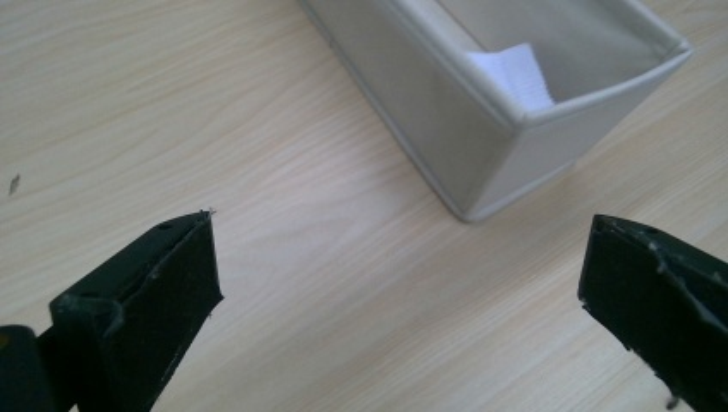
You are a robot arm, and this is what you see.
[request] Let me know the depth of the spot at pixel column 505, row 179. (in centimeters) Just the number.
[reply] 20.8
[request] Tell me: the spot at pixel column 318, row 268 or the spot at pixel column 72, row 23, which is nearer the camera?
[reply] spot at pixel column 318, row 268
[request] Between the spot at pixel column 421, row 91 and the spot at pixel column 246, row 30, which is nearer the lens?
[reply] spot at pixel column 421, row 91
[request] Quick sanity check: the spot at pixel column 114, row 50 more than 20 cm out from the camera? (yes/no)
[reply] Yes
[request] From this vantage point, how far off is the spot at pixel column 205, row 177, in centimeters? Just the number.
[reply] 26.3
